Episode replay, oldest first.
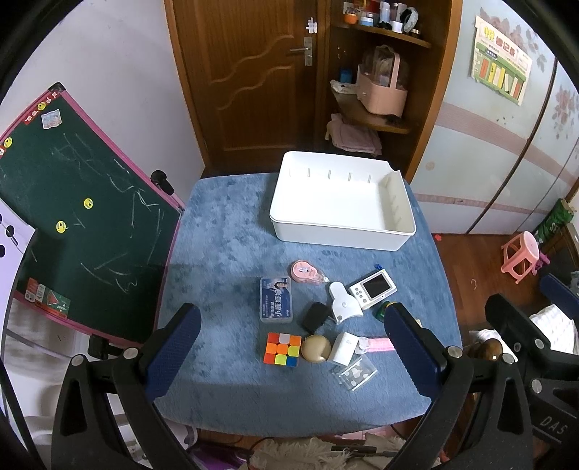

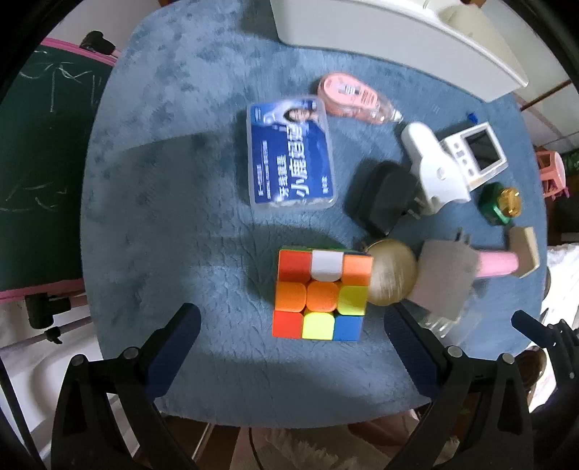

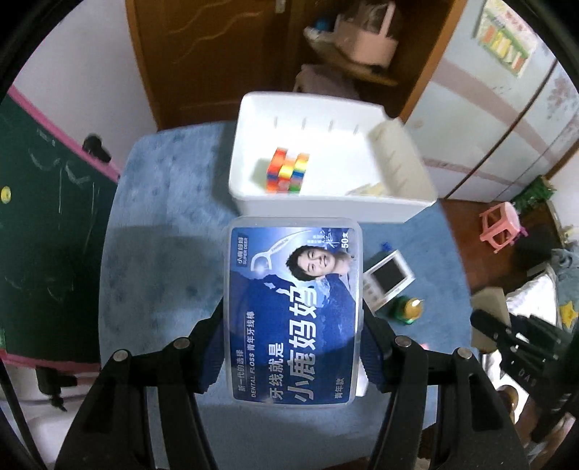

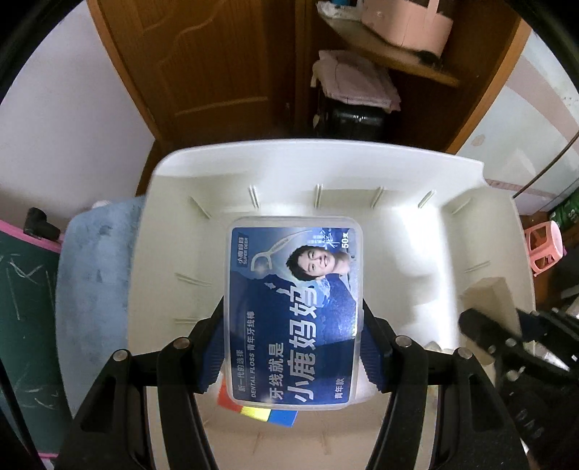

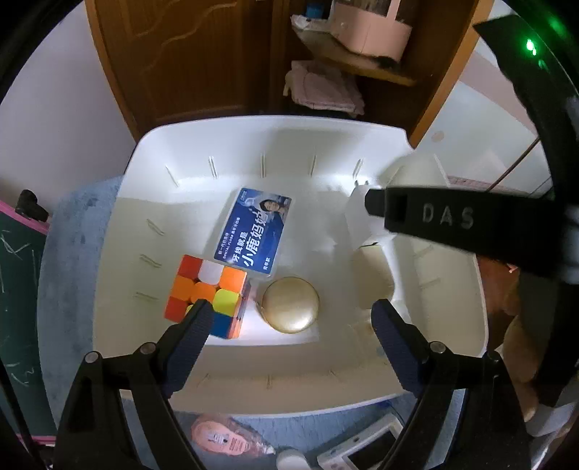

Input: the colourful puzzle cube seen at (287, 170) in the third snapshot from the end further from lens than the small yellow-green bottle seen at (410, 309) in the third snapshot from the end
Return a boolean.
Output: True
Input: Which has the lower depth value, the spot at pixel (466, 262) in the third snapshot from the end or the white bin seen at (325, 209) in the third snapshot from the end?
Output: The white bin seen at (325, 209) in the third snapshot from the end
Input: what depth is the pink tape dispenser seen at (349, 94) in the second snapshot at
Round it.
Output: 15 centimeters
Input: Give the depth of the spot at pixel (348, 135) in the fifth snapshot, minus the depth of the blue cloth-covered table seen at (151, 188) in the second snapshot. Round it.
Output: 3 centimeters
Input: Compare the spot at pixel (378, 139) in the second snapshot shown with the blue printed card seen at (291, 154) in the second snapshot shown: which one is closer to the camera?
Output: The blue printed card seen at (291, 154) in the second snapshot shown
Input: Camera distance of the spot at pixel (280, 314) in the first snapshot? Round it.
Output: 37 centimeters
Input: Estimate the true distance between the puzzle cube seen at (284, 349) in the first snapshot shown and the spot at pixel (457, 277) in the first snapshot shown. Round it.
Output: 131 centimeters
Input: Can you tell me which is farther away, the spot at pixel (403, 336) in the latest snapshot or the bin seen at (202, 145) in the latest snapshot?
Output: The bin seen at (202, 145) in the latest snapshot
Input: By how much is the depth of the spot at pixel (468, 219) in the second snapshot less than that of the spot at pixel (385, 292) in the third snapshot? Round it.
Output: 12 centimeters
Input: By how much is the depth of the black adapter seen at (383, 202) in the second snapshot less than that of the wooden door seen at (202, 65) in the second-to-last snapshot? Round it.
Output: 54 centimeters
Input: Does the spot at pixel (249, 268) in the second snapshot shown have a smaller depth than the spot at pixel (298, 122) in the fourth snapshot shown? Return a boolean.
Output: True
